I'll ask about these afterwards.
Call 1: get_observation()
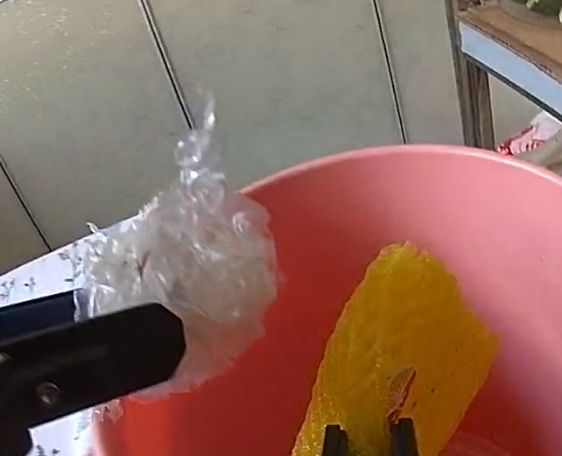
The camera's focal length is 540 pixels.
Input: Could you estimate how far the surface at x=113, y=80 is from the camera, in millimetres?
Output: approx. 968 millimeters
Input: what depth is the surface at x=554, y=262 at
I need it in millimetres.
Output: approx. 234 millimeters
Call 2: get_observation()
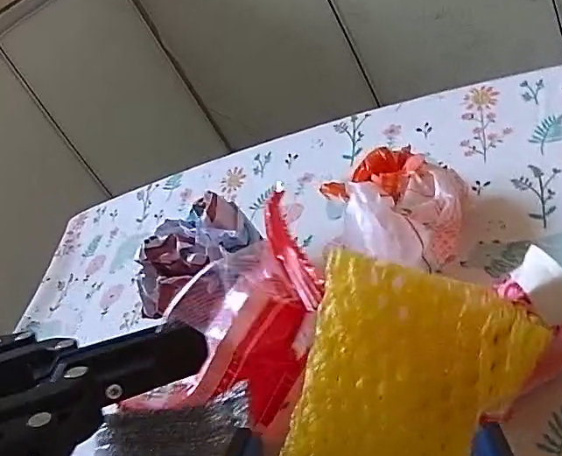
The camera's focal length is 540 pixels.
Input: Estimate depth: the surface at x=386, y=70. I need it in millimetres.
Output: approx. 1043 millimeters
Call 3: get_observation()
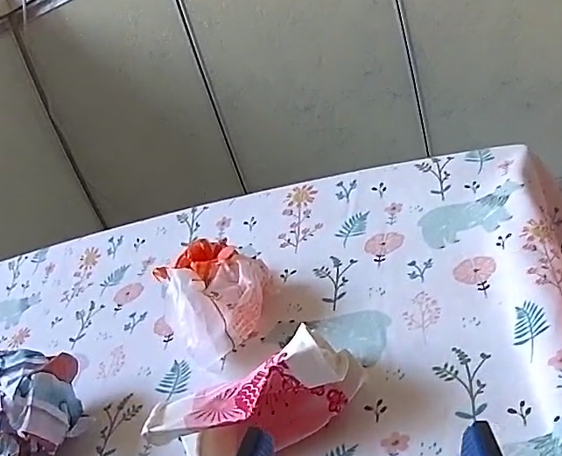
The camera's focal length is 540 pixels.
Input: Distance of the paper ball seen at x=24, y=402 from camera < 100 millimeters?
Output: no
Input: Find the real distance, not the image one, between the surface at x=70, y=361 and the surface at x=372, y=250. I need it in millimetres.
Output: approx. 181 millimeters
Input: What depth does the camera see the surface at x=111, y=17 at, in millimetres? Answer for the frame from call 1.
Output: approx. 904 millimeters
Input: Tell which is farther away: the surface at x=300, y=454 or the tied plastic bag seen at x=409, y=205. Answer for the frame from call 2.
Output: the tied plastic bag seen at x=409, y=205
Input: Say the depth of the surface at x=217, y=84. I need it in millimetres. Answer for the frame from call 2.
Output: approx. 1177 millimeters
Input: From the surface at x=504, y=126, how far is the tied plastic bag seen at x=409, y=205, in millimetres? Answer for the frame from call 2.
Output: approx. 102 millimeters
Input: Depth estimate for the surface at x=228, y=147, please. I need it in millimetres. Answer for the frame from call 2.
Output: approx. 1288 millimeters
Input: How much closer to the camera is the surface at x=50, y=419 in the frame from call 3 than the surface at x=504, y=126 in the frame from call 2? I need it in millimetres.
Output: 44 millimeters
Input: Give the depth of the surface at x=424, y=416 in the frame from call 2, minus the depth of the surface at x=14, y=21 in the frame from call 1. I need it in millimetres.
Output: -739 millimeters
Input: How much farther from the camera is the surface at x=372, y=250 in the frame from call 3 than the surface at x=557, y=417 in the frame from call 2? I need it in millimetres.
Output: 158 millimeters
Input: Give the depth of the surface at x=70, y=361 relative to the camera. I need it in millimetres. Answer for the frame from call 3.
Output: approx. 266 millimeters
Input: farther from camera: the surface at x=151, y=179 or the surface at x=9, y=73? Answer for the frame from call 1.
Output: the surface at x=151, y=179
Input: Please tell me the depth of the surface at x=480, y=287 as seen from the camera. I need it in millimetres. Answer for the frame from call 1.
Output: approx. 285 millimeters
